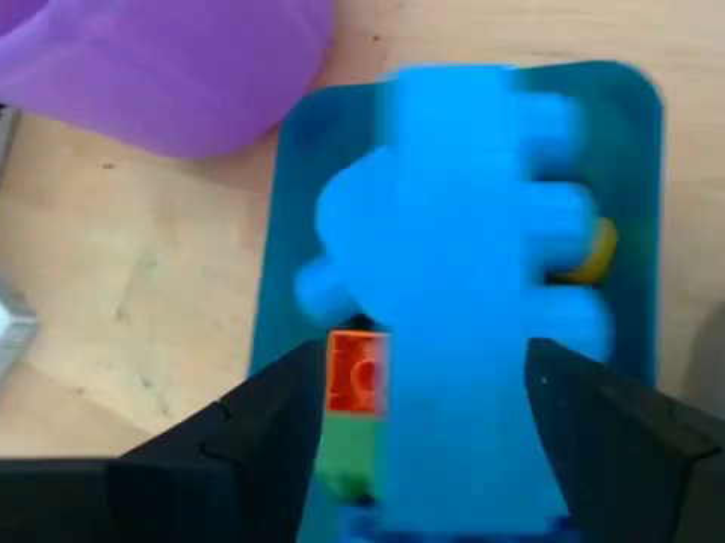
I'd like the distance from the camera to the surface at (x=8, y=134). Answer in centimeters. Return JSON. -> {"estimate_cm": 35.1}
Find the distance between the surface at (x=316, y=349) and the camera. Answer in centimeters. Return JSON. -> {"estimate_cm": 9.9}
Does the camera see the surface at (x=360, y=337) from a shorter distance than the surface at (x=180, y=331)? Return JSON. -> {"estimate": true}
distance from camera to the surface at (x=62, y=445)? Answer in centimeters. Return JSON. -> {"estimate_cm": 28.4}
